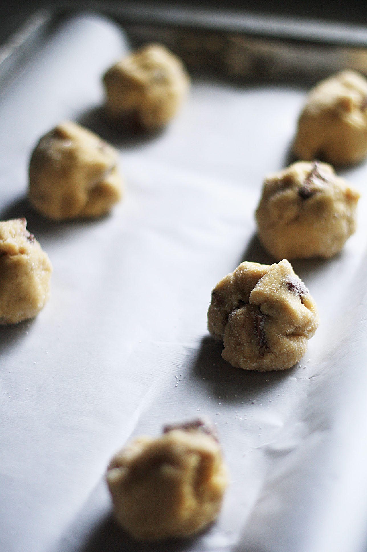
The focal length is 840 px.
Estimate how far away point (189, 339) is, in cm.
31.1
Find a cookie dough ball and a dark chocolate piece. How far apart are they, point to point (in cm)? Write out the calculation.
Cookie dough ball: pixel (168, 482), depth ~ 23.7 cm
Dark chocolate piece: pixel (193, 426), depth ~ 24.7 cm
Difference across the image ~ 1.6 cm
Depth difference = 24.7 - 23.7 = 1.0 cm
Straight-line distance = sqrt(difference across the image**2 + depth difference**2) = sqrt(1.6**2 + 1.0**2) = 1.9 cm
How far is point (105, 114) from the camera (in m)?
0.435
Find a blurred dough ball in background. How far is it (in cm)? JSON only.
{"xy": [306, 212], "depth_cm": 32.9}
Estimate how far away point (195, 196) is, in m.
0.377
